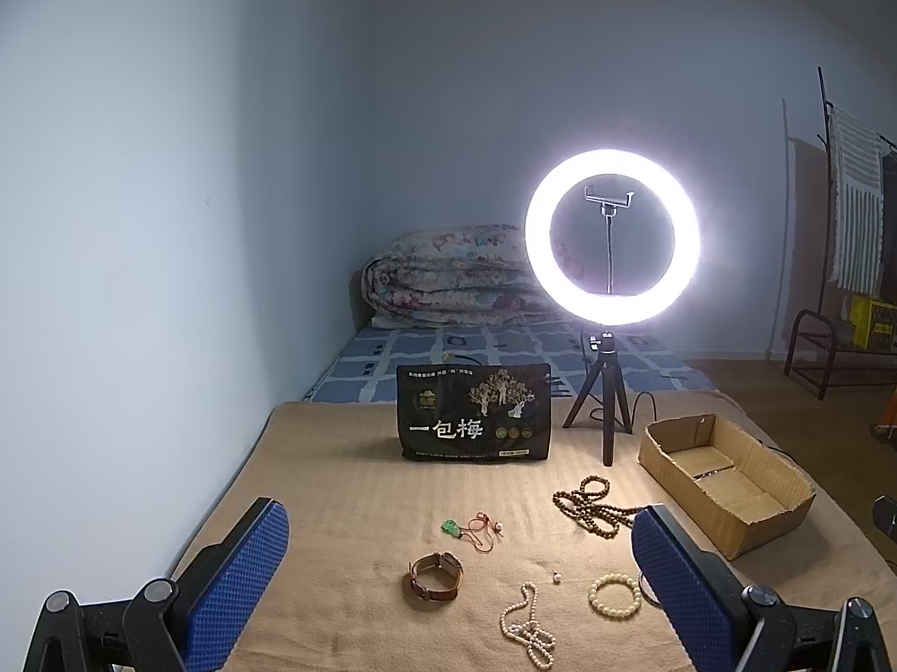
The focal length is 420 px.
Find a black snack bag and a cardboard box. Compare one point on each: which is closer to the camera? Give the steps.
Black snack bag: at (456, 409), depth ≈ 63.1 cm
Cardboard box: at (740, 491), depth ≈ 50.4 cm
Comparison: 50.4 < 63.1
Closer to the camera: cardboard box
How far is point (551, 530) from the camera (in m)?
0.492
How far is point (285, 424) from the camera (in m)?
0.755
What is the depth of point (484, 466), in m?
0.632
